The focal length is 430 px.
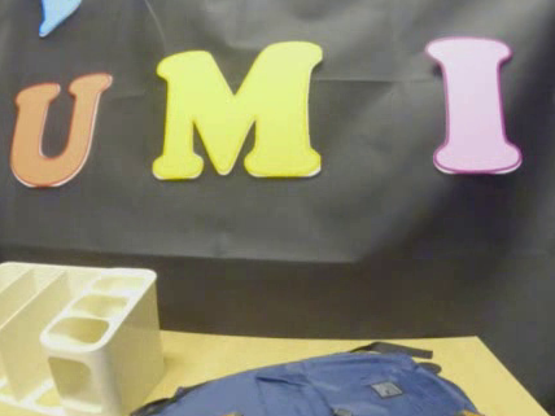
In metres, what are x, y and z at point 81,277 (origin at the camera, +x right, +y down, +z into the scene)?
(-0.354, 0.126, 0.693)

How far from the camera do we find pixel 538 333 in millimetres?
680

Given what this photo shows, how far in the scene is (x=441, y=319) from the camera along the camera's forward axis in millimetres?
767

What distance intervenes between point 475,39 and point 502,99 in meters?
0.148

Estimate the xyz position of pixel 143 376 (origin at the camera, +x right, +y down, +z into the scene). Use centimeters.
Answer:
(-21.1, 27.5, 57.2)

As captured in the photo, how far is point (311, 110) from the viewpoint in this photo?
796 millimetres

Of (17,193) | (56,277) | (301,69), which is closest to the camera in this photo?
(56,277)

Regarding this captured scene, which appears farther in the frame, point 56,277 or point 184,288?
point 184,288

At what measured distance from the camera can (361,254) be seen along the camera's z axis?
760mm

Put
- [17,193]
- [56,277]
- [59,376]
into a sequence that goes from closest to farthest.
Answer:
1. [59,376]
2. [56,277]
3. [17,193]

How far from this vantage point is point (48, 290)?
2.091 feet

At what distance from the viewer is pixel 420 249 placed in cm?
74.4

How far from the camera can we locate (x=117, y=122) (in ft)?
2.988

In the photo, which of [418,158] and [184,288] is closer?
[418,158]

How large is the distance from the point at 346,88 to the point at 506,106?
298 mm

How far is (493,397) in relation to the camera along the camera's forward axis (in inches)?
20.51

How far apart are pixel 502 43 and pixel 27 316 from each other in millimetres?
980

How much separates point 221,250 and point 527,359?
66.2 cm

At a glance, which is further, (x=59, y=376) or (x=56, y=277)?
(x=56, y=277)

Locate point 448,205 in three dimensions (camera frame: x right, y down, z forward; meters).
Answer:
(0.301, -0.012, 0.716)

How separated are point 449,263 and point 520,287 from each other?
15.5 centimetres

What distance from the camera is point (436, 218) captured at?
72.6cm

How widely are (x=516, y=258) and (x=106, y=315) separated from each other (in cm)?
72.3
